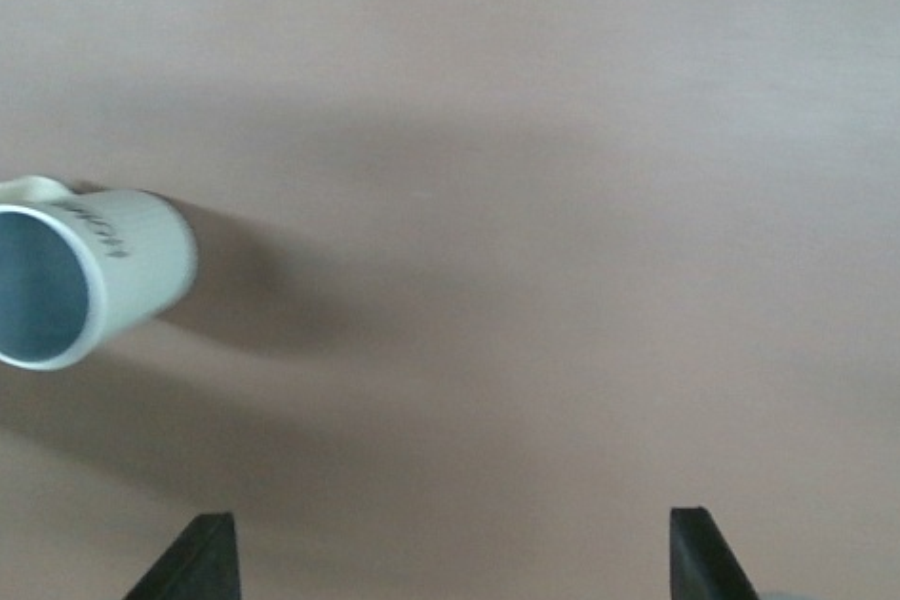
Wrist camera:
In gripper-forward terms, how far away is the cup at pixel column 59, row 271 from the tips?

roughly 0.253 m

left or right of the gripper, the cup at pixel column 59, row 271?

left

